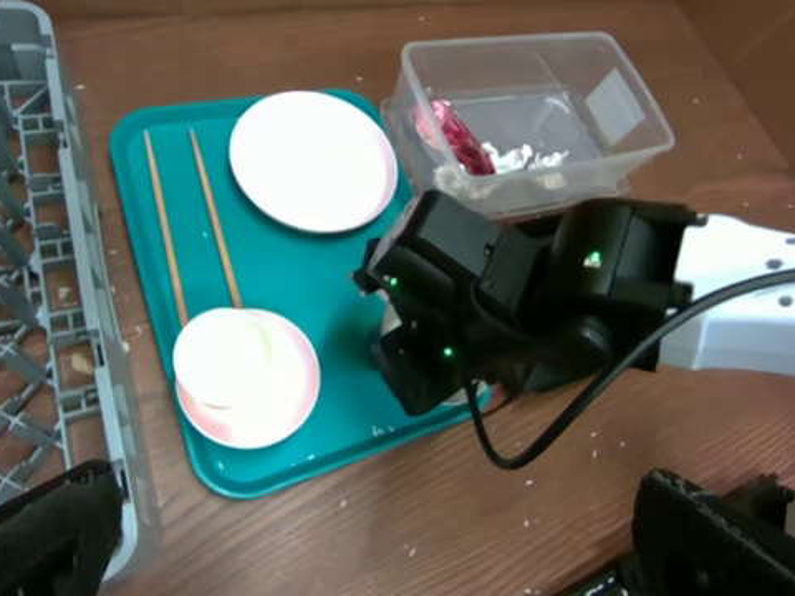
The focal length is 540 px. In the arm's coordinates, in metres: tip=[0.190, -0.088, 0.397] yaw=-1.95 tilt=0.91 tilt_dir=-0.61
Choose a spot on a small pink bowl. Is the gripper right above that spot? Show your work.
Small pink bowl: pixel (247, 427)
Spot straight below the gripper: (237, 528)
Gap right in the picture ≈ -0.003 m
Gap up in the picture ≈ 0.076 m
Picture right, in the arm's axes = (cos(yaw), sin(yaw)) = (cos(-1.95), sin(-1.95)) = (-0.370, -0.929)
Picture up, in the arm's axes = (-sin(yaw), cos(yaw)) = (0.929, -0.370)
Move = gap right * picture right + gap up * picture up = -0.003 * (-0.370, -0.929) + 0.076 * (0.929, -0.370) = (0.072, -0.025) m
Goal = tip + move = (0.190, -0.088) + (0.072, -0.025) = (0.262, -0.113) m
Length of the move = sqrt(0.072^2 + (-0.025)^2) = 0.076 m
Lined up (within 0.02 m)? 0.076 >= 0.02, so no
